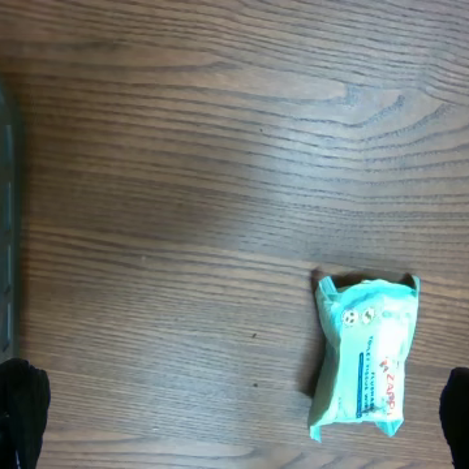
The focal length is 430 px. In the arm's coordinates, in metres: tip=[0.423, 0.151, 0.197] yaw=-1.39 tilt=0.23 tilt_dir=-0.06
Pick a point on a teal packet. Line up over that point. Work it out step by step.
Teal packet: pixel (366, 310)
Where the gripper would land: (223, 217)
Offset right in the image ≈ 0.096 m
Offset up in the image ≈ -0.059 m
Image right, in the arm's axes = (cos(yaw), sin(yaw)) = (cos(-1.39), sin(-1.39)) = (0.180, -0.984)
Image up, in the arm's axes = (-sin(yaw), cos(yaw)) = (0.984, 0.180)
Move = offset right · image right + offset up · image up = 0.096 · (0.180, -0.984) + (-0.059) · (0.984, 0.180) = (-0.041, -0.105) m
New position = tip + move = (0.423, 0.151) + (-0.041, -0.105) = (0.382, 0.046) m
Distance to move = √((-0.041)² + (-0.105)²) = 0.113 m
Lined up before moving (within 0.02 m)? 0.113 ≥ 0.02, so no
